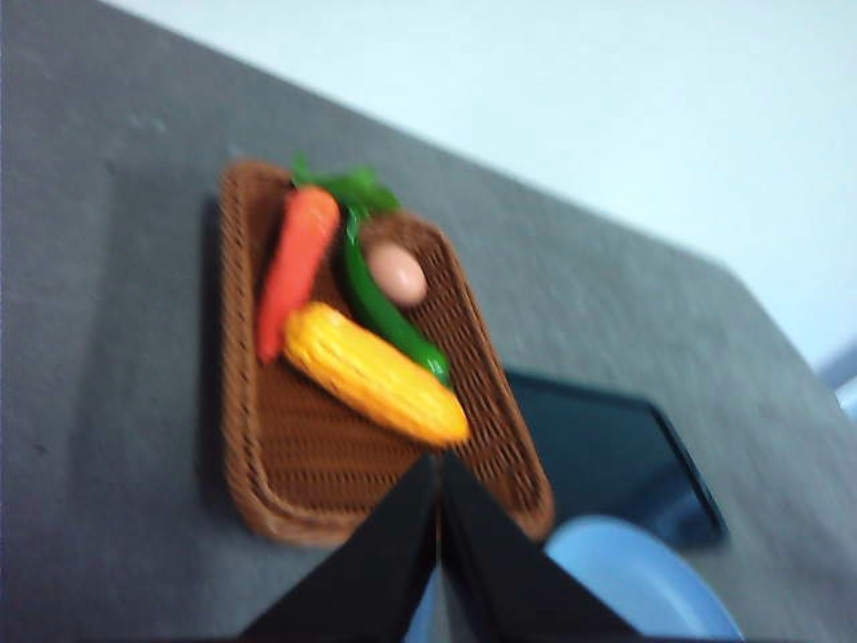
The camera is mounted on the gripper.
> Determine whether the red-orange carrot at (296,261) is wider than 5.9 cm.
No.
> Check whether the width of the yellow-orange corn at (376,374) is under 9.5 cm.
Yes.
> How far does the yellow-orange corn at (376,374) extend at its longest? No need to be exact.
Approximately 14 cm.
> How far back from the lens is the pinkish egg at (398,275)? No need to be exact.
Approximately 48 cm.
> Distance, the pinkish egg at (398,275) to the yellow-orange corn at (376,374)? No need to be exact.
Approximately 13 cm.
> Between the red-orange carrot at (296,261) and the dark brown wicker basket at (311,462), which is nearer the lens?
The dark brown wicker basket.
